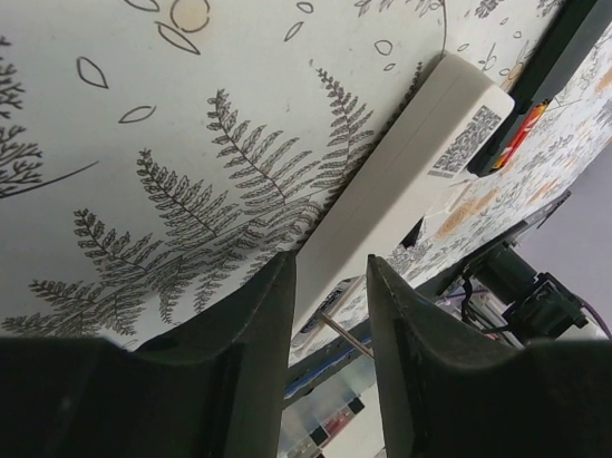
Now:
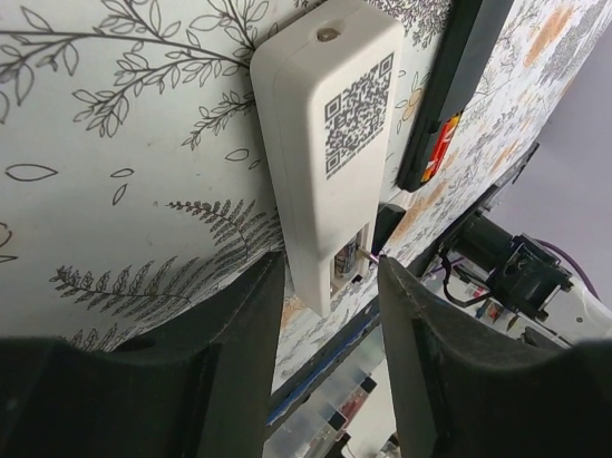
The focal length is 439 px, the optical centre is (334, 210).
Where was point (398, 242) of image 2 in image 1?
[441, 240]
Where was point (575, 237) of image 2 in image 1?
[592, 293]
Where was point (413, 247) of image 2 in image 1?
[446, 255]
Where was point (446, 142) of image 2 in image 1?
[525, 131]
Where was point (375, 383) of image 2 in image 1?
[362, 405]
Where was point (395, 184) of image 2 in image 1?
[465, 166]
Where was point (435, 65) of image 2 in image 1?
[543, 41]
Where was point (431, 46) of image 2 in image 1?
[548, 17]
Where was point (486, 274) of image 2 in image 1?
[504, 307]
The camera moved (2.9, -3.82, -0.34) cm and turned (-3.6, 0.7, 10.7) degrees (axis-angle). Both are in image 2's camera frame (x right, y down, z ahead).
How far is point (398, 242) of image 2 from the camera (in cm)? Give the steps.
Match in image 1: (441, 240)
Lens distortion: small
Without the rotation = (441, 240) rotated by (3.6, -0.7, -10.7) degrees = (436, 193)
Disparity in y = 193 - 242 = -49 px
Pixels from centre = 193 - 210 = -17 px
Depth = (focal length × move down - pixels from centre × move ahead) / disparity = (439 × (-3.82) - (-17) × (-0.34)) / (-49) = (-1676.98 - 5.78) / (-49) = -1682.76 / (-49) = 34.3 cm
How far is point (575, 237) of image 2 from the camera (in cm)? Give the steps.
Match in image 1: (592, 293)
Lens distortion: small
Without the rotation = (592, 293) rotated by (3.6, -0.7, -10.7) degrees = (591, 216)
Disparity in y = 216 - 237 = -21 px
Pixels from centre = 216 - 210 = 6 px
Depth = (focal length × move down - pixels from centre × move ahead) / disparity = (439 × (-3.82) - 6 × (-0.34)) / (-21) = (-1676.98 - (-2.04)) / (-21) = -1674.94 / (-21) = 79.8 cm
